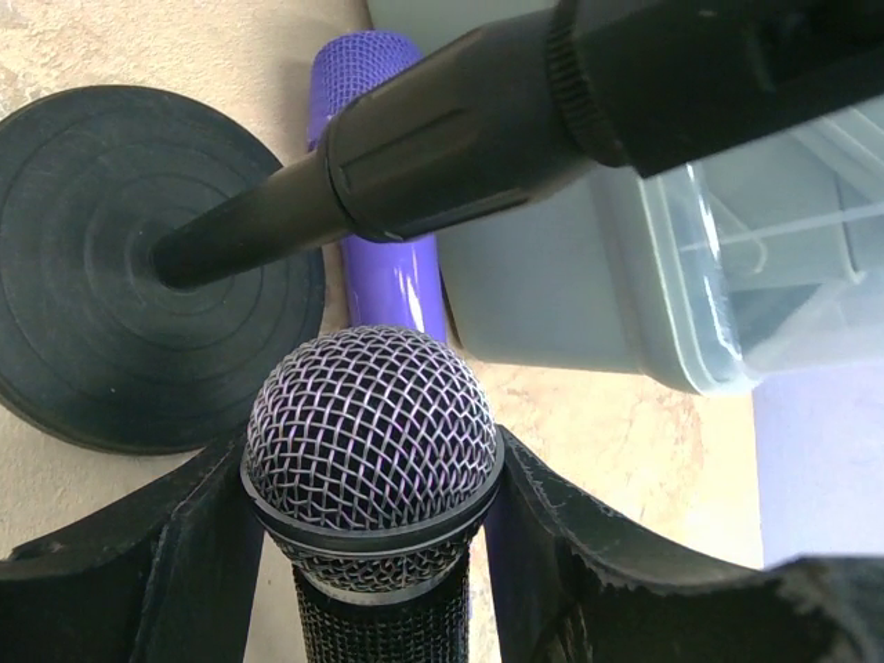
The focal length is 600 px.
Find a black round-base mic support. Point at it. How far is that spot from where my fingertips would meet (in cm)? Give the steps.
Where the fingertips would meet: pixel (378, 433), depth ≈ 14.8 cm
Black round-base mic support: pixel (126, 263), depth ≈ 16.0 cm
Forward = object depth − fingertip depth = 16.0 − 14.8 = 1.2 cm
Right of the fingertips ≈ -6.8 cm
Down from the fingertips ≈ -4.4 cm
Straight-line distance = √(forward² + right² + down²) = √(1.2² + (-6.8)² + (-4.4)²) = 8.2 cm
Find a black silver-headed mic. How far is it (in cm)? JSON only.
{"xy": [372, 439], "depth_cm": 10.0}
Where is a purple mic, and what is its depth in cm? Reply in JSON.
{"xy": [392, 283], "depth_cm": 20.5}
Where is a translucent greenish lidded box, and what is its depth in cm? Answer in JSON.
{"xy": [782, 235], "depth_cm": 15.8}
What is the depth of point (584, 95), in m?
0.064
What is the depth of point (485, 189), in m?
0.080
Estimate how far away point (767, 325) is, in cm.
17.4
